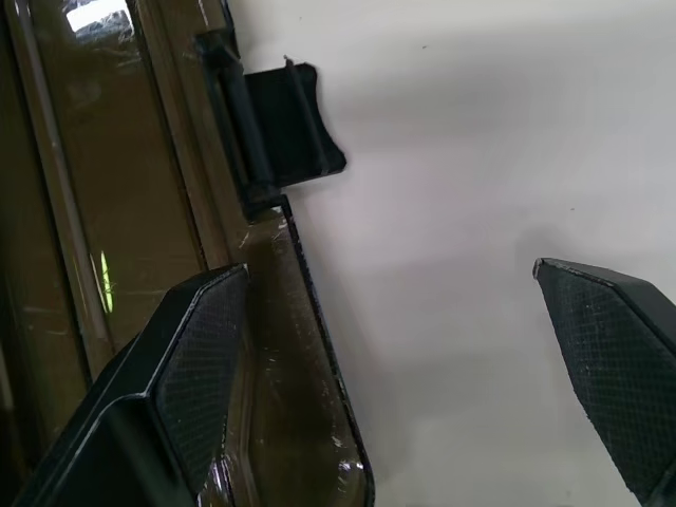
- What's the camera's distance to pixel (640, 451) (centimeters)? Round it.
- Approx. 7 cm.
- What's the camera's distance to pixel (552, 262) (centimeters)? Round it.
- Approx. 10 cm.
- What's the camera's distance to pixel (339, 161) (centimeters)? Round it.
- Approx. 11 cm.
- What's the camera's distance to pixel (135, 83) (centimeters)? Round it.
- Approx. 11 cm.
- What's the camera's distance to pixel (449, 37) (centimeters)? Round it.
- Approx. 12 cm.
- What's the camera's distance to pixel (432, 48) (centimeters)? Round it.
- Approx. 12 cm.
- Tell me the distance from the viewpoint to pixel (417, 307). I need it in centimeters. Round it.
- Approx. 11 cm.
